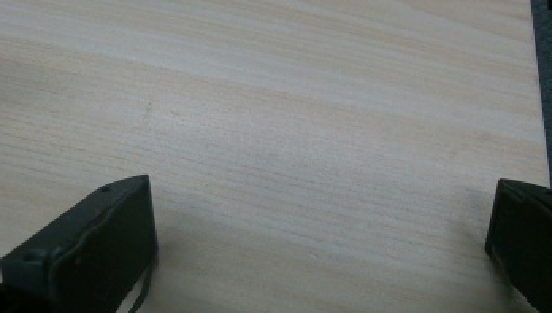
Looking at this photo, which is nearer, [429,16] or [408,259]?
[408,259]

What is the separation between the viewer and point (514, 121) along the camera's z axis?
116 mm

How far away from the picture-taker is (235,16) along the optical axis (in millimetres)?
143

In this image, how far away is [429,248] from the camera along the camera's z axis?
0.318 feet

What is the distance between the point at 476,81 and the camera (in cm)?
12.4

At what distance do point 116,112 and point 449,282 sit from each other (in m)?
0.12

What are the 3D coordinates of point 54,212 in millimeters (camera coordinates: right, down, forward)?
(-67, 17, 106)

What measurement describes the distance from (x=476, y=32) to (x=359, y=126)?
0.07m

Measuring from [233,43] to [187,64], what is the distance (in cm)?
2.0

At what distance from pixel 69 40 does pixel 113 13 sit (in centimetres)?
2.1

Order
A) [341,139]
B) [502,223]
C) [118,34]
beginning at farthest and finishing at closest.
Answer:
[118,34]
[341,139]
[502,223]

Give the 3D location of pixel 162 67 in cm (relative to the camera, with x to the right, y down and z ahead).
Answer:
(-4.2, -3.3, 13.1)

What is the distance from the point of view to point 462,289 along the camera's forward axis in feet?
0.30

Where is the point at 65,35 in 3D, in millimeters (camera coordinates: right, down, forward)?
(-83, -48, 141)

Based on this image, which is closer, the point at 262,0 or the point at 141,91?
the point at 141,91

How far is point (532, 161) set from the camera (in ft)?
0.35

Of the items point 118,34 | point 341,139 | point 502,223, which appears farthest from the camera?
point 118,34

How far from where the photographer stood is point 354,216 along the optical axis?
0.10 meters

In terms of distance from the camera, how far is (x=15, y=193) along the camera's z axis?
109mm

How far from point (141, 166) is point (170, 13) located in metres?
0.07

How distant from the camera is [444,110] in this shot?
0.12 metres

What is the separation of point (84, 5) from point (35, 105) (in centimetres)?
5.1

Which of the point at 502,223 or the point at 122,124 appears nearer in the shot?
the point at 502,223
